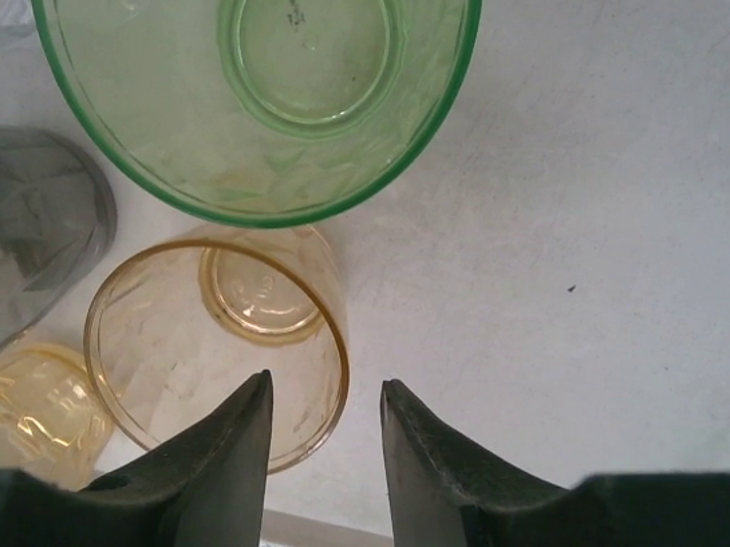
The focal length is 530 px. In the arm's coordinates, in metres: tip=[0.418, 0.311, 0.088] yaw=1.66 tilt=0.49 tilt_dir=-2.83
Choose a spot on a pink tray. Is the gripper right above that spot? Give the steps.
Pink tray: at (572, 203)
Going straight down, the gripper lands at: (348, 301)
Offset right in the image ≈ 0.080 m
Offset up in the image ≈ 0.042 m
Image right, in the arm's axes = (cos(yaw), sin(yaw)) = (cos(1.66), sin(1.66)) = (-0.089, 0.996)
Image up, in the arm's axes = (-sin(yaw), cos(yaw)) = (-0.996, -0.089)
Move = offset right × image right + offset up × image up = 0.080 × (-0.089, 0.996) + 0.042 × (-0.996, -0.089) = (-0.049, 0.076) m
Target = tip + move = (0.418, 0.311) + (-0.049, 0.076) = (0.369, 0.387) m
Length of the move = √((-0.049)² + 0.076²) = 0.090 m
Lined up (within 0.02 m)? 0.090 ≥ 0.02, so no
